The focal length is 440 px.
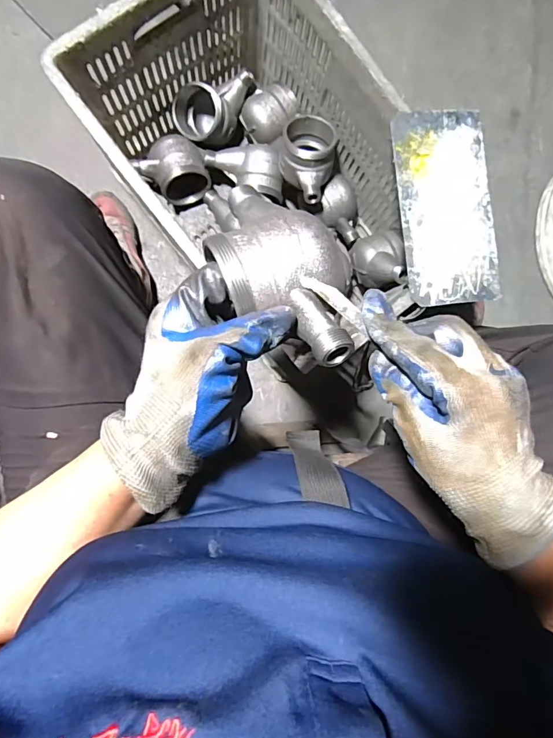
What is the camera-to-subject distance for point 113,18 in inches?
19.85

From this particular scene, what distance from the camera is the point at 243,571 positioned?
0.208 meters

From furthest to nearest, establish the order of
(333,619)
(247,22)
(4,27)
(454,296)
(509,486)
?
1. (4,27)
2. (247,22)
3. (454,296)
4. (509,486)
5. (333,619)

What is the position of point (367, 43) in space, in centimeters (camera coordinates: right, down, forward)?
(16.6, -58.8, 78.7)

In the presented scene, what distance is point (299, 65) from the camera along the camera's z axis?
2.081 ft

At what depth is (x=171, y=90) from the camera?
0.669m

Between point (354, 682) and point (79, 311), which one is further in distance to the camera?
point (79, 311)

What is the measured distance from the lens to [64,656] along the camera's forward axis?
0.178 meters

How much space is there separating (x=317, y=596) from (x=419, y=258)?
428 millimetres

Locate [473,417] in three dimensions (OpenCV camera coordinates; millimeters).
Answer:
(102, 25, 224)

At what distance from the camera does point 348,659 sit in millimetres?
193

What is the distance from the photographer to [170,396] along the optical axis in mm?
248

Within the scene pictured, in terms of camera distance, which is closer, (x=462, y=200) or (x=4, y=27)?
(x=462, y=200)

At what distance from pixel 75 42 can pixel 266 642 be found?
607mm

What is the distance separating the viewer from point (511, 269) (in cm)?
81.6

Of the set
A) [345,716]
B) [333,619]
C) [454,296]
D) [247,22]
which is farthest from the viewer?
[247,22]

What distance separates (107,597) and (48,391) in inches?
7.78

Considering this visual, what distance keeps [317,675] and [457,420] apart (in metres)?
0.134

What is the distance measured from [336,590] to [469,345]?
14.9 centimetres

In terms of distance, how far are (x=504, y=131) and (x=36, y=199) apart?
83.1cm

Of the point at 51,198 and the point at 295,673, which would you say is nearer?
the point at 295,673

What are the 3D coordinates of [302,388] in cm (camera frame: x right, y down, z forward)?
(4.7, 3.4, 77.9)

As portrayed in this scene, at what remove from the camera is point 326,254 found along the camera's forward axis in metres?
0.276
